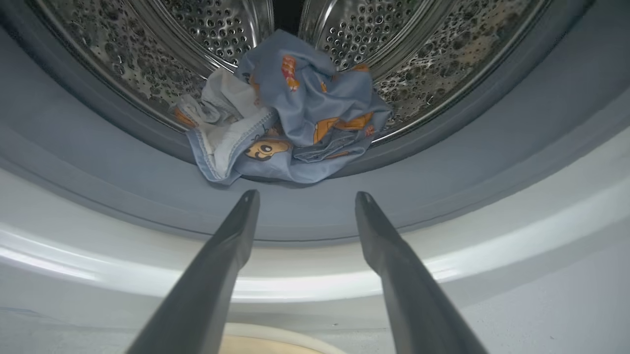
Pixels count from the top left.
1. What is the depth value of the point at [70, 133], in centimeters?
About 15.9 centimeters from the camera.
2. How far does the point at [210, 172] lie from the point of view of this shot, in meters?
The depth is 0.213 meters.
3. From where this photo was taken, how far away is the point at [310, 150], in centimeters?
The depth is 22.7 centimeters.
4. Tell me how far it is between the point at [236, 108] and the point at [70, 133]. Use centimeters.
Straight line: 11.7 centimeters.
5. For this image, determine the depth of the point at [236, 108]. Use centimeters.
Estimated at 21.4 centimeters.
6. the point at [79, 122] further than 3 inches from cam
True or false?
true
